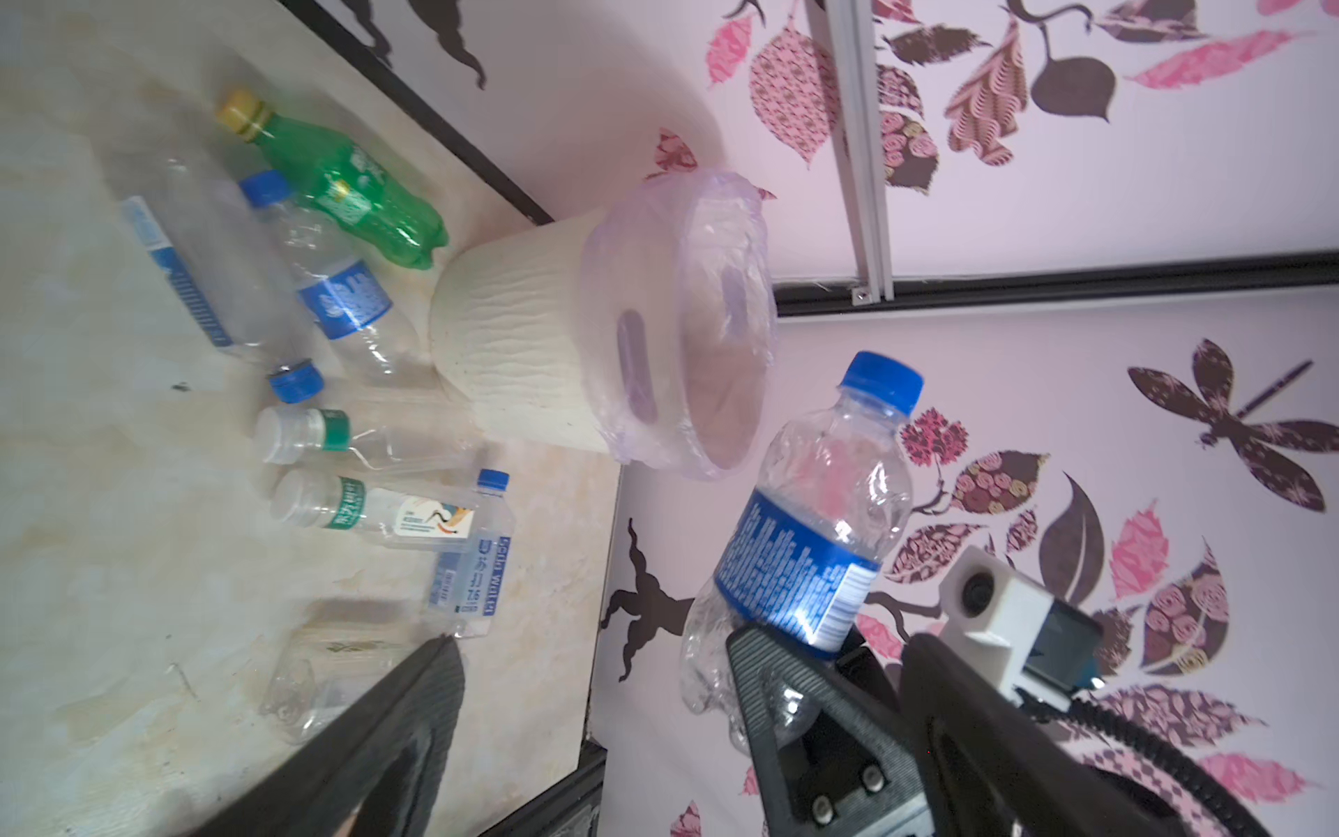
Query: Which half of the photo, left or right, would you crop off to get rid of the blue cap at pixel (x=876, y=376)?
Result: right
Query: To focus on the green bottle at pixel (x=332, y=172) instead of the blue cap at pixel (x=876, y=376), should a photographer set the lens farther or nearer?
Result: farther
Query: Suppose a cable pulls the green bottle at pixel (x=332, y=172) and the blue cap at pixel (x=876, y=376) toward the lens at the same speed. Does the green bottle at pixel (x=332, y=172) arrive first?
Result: no
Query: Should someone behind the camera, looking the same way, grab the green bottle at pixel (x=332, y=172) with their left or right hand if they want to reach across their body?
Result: right
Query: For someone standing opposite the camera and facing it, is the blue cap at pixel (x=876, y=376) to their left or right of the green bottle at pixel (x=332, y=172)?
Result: left
